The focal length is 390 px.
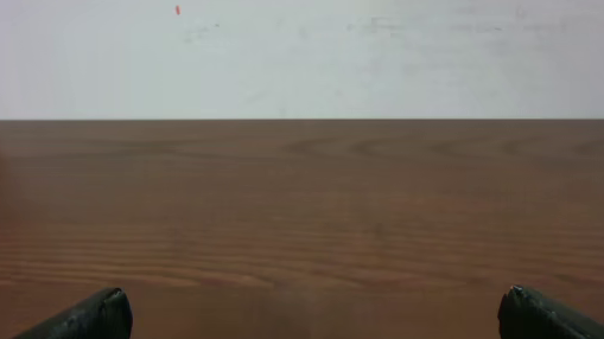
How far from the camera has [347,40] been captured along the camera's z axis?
55.8 centimetres

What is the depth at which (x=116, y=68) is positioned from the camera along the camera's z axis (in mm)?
598

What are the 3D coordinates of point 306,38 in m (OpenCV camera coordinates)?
(0.007, -0.190, 0.559)

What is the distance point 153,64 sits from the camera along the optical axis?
592 mm

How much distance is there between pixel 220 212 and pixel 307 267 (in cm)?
12.3

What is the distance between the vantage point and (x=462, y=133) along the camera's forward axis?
0.562m

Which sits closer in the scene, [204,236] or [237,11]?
[204,236]

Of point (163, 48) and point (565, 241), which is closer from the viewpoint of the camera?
point (565, 241)

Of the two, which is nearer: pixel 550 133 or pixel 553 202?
pixel 553 202

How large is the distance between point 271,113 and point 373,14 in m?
0.212

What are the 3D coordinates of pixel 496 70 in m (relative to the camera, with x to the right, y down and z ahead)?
(0.292, -0.149, 0.565)

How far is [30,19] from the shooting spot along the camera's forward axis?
0.570 metres

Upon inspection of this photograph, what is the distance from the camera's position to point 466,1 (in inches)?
20.52

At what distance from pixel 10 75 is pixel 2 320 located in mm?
468

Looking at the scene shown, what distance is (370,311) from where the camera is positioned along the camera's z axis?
11.57 inches

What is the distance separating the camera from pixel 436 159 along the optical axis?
49.7cm

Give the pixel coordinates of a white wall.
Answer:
(315,29)

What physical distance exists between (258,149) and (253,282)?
0.243 metres
